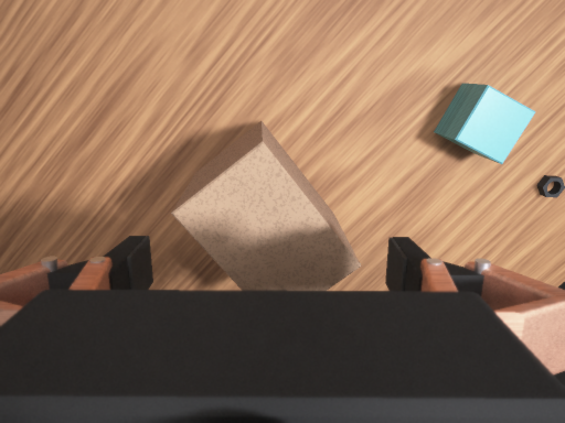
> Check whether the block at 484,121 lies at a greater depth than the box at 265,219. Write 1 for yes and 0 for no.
1
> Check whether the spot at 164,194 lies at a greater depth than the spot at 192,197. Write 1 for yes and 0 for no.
1
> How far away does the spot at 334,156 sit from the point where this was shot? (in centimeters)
26.9 centimetres
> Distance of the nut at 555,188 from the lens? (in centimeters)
28.0 centimetres
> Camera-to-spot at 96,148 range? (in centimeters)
26.0 centimetres
